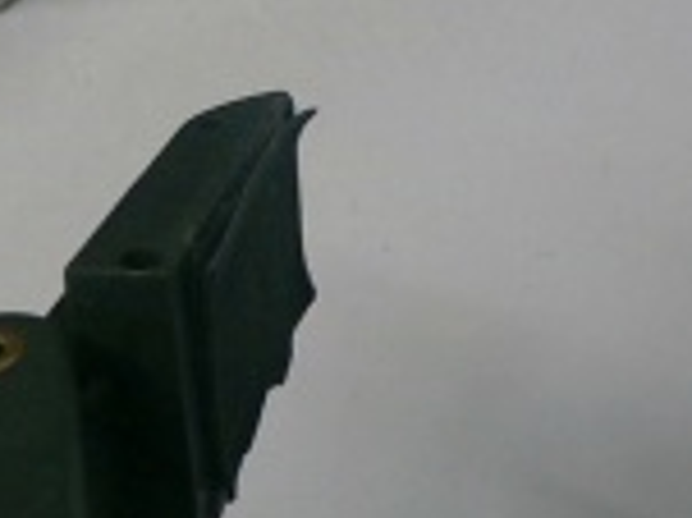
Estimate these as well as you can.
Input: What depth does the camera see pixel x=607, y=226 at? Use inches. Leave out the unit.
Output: 6.5
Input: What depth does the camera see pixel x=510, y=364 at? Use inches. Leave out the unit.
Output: 6.0
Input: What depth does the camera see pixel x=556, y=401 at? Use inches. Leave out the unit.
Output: 5.8
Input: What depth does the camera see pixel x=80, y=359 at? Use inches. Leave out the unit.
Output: 3.0
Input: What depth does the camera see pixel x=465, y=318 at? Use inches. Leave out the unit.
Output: 6.3
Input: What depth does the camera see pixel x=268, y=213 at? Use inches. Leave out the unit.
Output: 3.6
